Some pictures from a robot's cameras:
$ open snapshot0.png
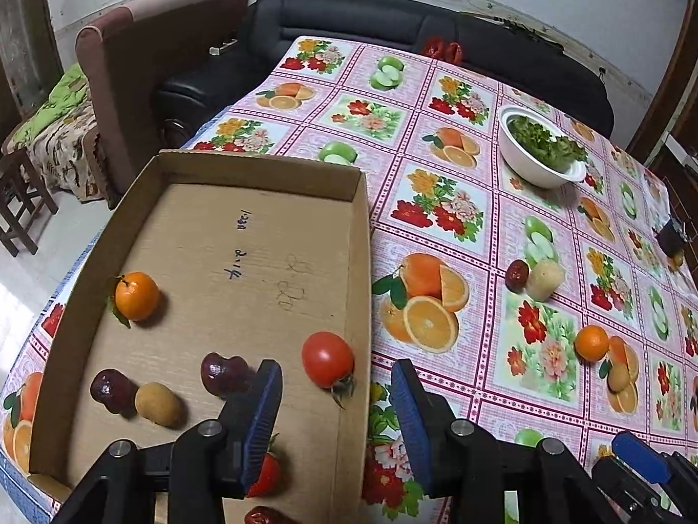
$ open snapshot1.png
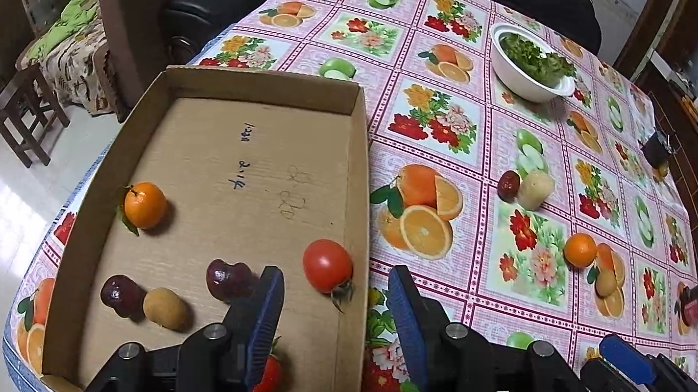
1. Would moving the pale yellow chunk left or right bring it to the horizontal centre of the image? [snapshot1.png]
Left.
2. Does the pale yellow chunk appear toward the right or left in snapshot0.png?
Right.
